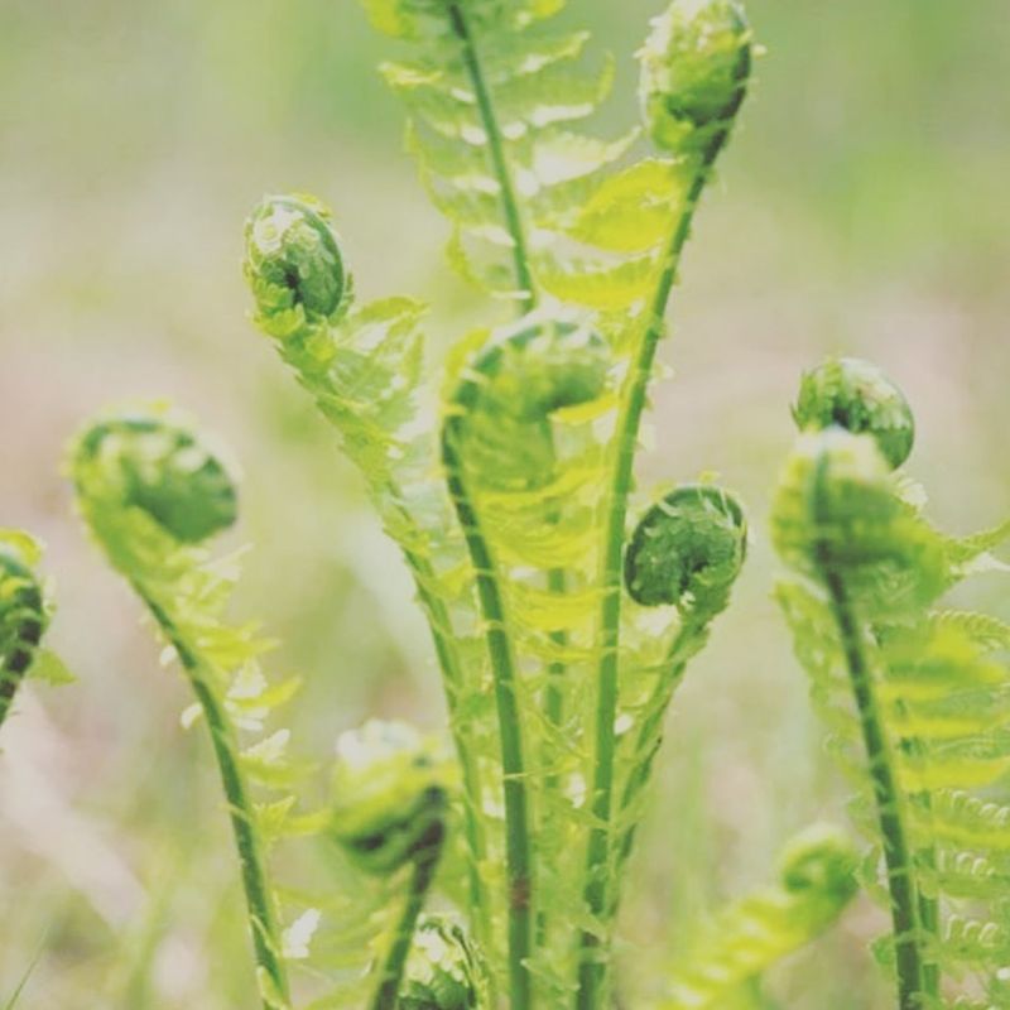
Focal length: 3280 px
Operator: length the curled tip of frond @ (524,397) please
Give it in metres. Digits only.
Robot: 0.038
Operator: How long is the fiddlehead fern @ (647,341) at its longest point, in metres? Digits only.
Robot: 0.229
